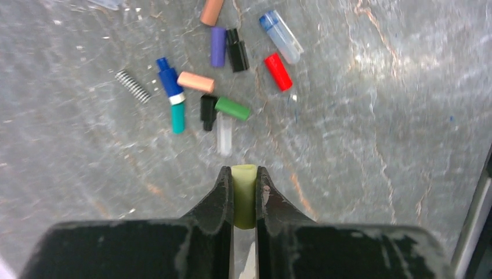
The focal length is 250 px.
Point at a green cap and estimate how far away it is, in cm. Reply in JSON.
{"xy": [226, 106], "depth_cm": 22.5}
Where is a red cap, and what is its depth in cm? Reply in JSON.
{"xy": [274, 64], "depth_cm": 20.1}
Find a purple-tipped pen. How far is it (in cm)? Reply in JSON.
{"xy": [217, 49], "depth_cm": 20.5}
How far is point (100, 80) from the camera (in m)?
0.247
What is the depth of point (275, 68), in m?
0.202
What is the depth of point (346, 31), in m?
0.189
